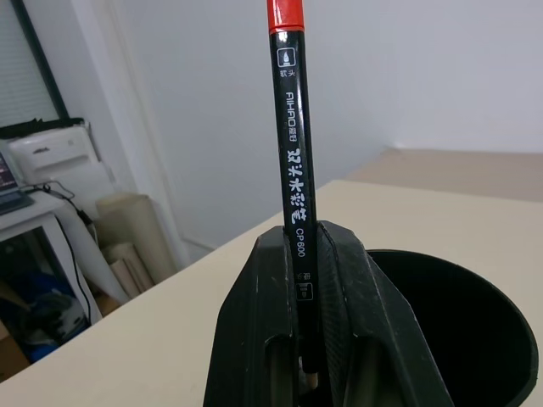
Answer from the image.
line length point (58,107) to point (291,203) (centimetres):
158.2
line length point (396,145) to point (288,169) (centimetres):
65.1
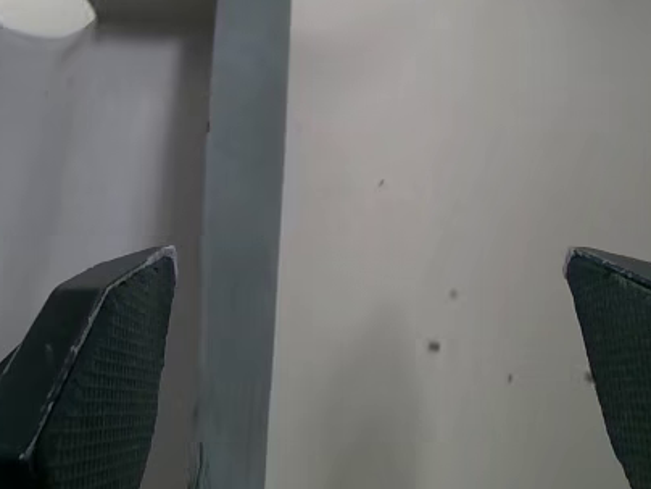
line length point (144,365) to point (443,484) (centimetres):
8.8
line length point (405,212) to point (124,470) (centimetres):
11.2
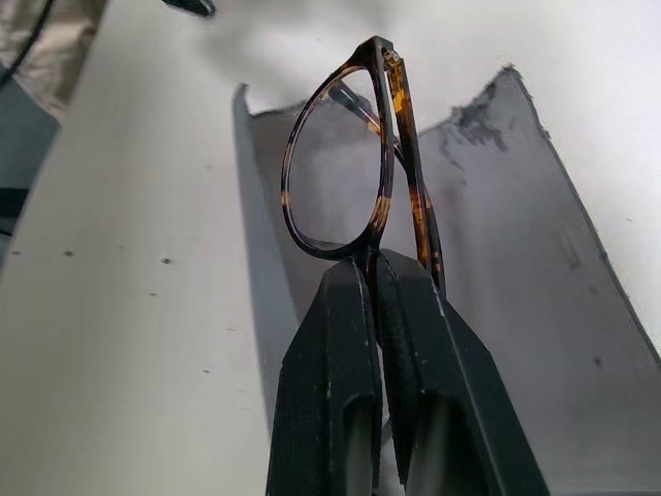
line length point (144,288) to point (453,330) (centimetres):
13.0
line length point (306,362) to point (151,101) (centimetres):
17.9
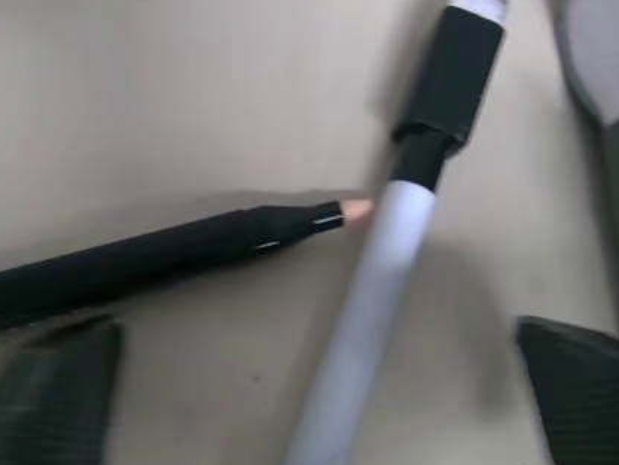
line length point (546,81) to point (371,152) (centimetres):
4.5
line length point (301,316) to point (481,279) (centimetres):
3.6
